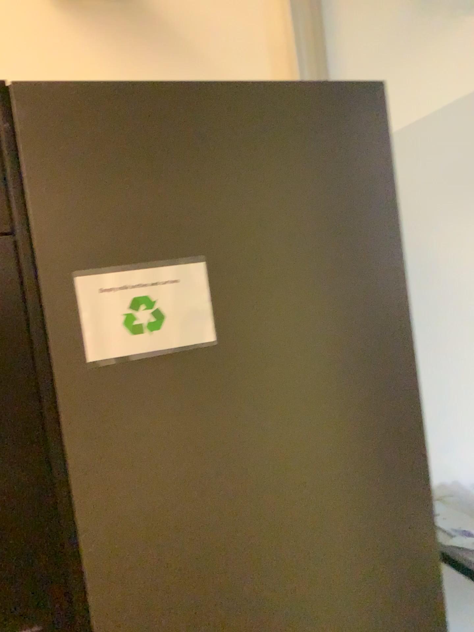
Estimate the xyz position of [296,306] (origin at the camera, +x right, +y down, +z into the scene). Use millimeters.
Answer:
(108, -5, 939)

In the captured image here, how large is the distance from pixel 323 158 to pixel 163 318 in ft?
1.36

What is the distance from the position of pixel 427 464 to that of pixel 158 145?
1.37 meters

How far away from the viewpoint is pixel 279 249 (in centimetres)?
93

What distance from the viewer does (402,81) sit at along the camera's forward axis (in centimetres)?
171

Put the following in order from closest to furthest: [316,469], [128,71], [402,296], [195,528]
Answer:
[195,528] < [316,469] < [402,296] < [128,71]

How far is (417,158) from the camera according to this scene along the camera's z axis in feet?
5.70

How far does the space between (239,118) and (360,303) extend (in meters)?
0.40

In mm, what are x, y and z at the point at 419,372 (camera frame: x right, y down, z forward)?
(607, 211, 1734)

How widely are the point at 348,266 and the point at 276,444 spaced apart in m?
0.35

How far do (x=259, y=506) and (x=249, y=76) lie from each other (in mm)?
1194

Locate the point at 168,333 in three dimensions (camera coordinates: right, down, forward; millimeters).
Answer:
(-112, 40, 862)

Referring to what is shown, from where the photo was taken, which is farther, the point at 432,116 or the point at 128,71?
the point at 432,116

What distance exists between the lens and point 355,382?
0.98 m

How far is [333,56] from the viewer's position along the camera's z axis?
1.64 m

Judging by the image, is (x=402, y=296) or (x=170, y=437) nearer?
(x=170, y=437)

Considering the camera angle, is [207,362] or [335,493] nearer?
[207,362]

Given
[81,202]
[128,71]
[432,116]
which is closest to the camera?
[81,202]

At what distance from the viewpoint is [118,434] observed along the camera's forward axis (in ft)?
2.74

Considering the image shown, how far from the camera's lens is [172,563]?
2.84 feet

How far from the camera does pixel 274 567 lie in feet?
3.04

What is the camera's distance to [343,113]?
0.97 m

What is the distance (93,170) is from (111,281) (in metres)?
0.18
